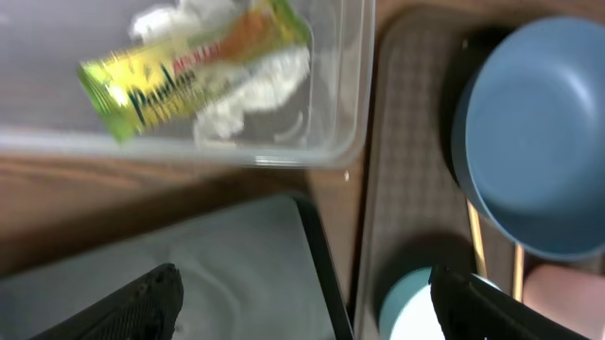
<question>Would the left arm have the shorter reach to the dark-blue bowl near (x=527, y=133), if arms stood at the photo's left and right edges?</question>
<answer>no</answer>
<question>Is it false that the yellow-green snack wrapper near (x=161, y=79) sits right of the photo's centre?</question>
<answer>yes</answer>
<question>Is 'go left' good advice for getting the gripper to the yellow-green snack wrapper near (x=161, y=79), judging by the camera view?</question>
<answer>yes</answer>
